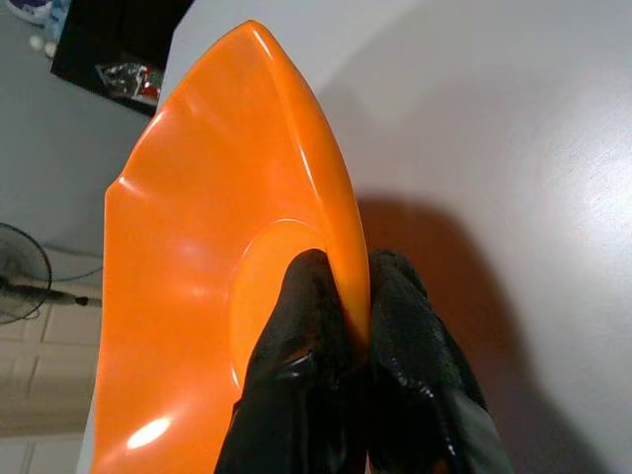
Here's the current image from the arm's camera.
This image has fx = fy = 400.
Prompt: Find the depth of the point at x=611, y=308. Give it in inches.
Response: Somewhere near 3.6 inches.

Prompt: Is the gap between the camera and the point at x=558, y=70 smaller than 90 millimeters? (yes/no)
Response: no

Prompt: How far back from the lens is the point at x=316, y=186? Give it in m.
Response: Its depth is about 0.075 meters.

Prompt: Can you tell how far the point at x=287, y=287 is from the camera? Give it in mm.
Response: Approximately 75 millimeters.

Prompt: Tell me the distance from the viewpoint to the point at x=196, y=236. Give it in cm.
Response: Close to 20.5 centimeters.

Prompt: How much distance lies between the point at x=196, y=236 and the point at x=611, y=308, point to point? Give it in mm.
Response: My estimate is 173 millimeters.

